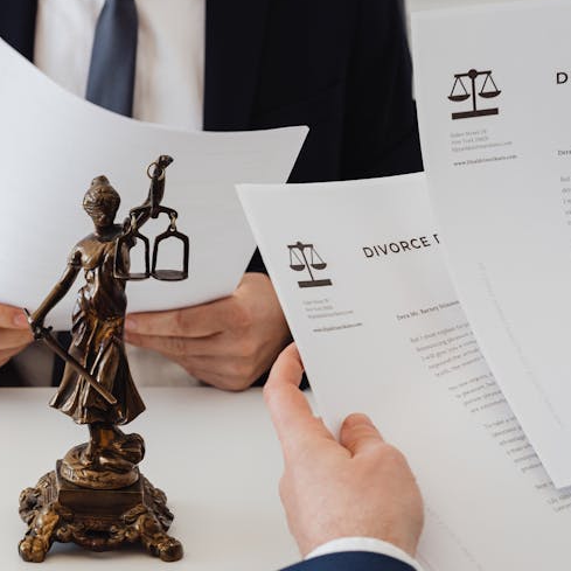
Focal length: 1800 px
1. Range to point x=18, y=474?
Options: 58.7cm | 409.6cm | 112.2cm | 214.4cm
112.2cm
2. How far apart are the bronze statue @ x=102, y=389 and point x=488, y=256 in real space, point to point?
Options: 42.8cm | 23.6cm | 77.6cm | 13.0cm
23.6cm
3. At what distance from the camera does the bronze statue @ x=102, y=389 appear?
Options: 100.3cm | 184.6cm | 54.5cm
100.3cm
